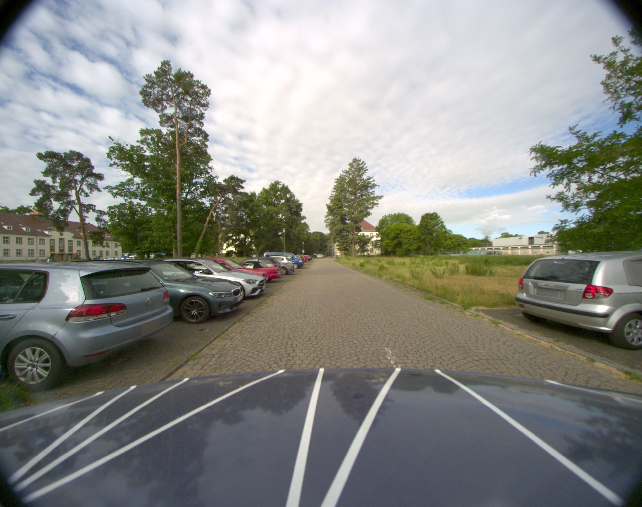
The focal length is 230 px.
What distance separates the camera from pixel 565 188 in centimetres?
661

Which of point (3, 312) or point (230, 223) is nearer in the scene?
point (3, 312)

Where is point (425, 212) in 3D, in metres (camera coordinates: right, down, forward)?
(25.48, -10.68, 55.68)

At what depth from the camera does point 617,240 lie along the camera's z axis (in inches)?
252

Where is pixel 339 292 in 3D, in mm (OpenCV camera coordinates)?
(696, 1511, 9294)

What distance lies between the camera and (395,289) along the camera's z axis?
10424mm

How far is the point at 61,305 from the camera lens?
2.67 metres

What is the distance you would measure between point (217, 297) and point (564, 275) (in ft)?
25.2

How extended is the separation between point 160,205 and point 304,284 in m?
50.7

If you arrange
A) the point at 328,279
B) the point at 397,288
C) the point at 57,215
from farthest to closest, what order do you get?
the point at 57,215
the point at 328,279
the point at 397,288

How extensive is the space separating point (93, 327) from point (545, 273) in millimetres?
7846

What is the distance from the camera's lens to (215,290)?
5625 mm

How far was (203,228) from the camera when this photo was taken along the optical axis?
49.5 m

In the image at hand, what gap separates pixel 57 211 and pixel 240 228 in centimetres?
3223

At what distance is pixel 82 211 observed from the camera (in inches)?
1679

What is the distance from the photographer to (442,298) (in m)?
7.68

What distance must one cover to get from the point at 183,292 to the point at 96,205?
58.9 metres

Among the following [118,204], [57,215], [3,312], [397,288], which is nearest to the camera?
[3,312]

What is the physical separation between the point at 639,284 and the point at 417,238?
60.7m

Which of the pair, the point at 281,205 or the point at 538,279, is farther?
the point at 281,205

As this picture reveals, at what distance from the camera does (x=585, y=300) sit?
361 centimetres

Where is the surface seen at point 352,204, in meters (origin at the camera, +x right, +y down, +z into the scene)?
(9.06, -15.21, 67.13)

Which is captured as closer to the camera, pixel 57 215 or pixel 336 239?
pixel 57 215
